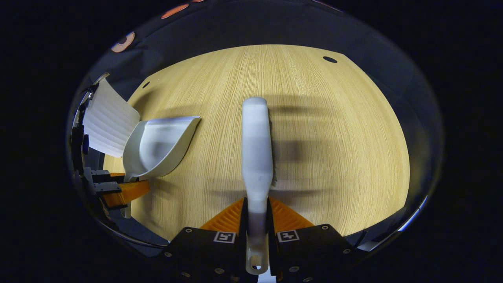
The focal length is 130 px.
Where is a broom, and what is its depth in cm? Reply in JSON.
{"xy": [257, 149], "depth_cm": 12.5}
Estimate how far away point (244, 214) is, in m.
0.10
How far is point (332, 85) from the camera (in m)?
0.21
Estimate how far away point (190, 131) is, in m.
0.19
